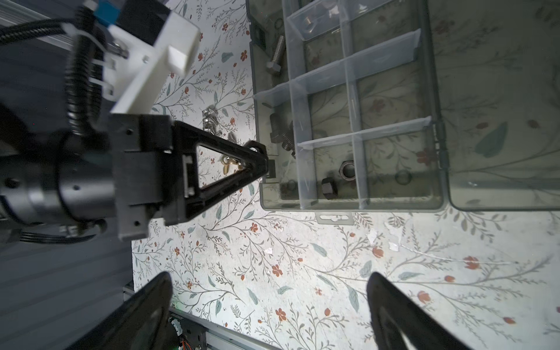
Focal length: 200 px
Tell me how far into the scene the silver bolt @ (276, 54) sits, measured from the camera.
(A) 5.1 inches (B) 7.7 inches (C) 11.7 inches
C
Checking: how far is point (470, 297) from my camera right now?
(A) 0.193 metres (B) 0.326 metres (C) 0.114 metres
A
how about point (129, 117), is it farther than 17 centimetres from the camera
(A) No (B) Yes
A
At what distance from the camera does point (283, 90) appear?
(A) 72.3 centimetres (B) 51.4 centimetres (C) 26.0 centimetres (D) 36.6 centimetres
C
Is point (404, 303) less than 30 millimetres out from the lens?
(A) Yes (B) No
B
